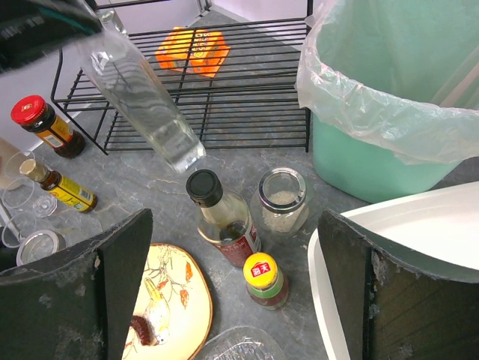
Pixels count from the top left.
Given the plate seen at x=174, y=300 and the sauce bottle seen at x=227, y=225, return the one farther from the camera. -> the plate
Work out how long the small yellow-labelled bottle seen at x=62, y=187 is. (Unit: centimeters) A rough figure will do. -> 15 centimetres
Judging by the image, how wide do you think the small yellow-labelled bottle seen at x=62, y=187 is (centimeters)? A rough figure will do. -> 4 centimetres
With the gripper opened to 3 centimetres, will the red-lidded jar seen at x=35, y=115 fit between the fingers? Answer yes or no. -> no
What is the direct line distance between the gold cap seen at x=32, y=169 and the red-lidded jar seen at x=35, y=115 (centimeters)? A rough figure will do. -> 15 centimetres
How far into the scene is the small yellow-labelled bottle seen at x=62, y=187, counting from the camera (centimeters)? A rough figure will do. -> 50 centimetres
